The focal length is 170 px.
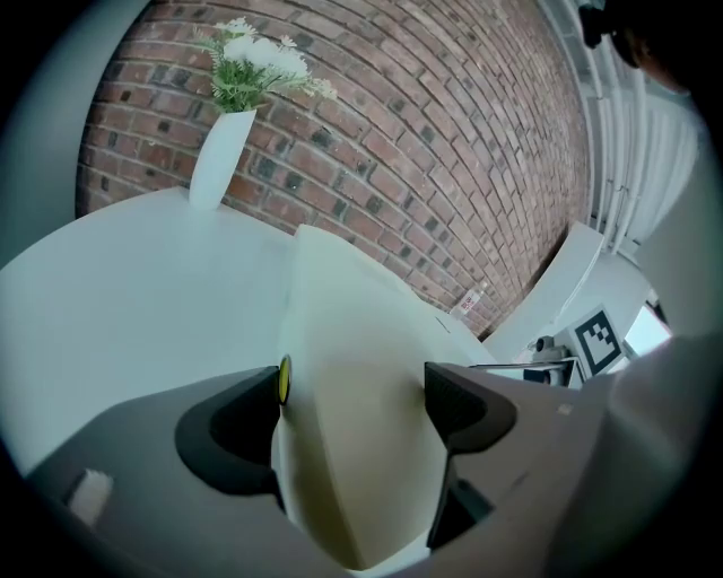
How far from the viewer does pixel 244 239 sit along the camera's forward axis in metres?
0.275

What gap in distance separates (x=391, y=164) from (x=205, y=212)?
0.417 m

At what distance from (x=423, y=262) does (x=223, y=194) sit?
58.2 centimetres

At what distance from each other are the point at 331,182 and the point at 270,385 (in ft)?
1.311

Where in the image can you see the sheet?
(349, 340)

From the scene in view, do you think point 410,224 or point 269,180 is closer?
point 269,180

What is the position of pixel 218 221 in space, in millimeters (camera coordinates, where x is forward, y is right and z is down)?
(257, -261, -120)

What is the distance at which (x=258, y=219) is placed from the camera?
348 millimetres

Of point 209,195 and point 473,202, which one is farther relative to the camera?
point 473,202

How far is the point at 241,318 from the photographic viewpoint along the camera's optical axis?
0.171 m

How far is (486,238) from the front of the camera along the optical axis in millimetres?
586

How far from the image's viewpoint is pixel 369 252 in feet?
1.588

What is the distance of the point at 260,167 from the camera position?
0.288 m

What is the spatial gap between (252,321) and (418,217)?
0.475 metres

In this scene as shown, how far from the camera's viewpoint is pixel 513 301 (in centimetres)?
105.3

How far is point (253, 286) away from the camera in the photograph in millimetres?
219

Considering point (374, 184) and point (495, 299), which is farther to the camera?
point (495, 299)

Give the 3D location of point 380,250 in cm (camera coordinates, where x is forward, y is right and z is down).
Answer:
(48.8, 6.4, -10.5)
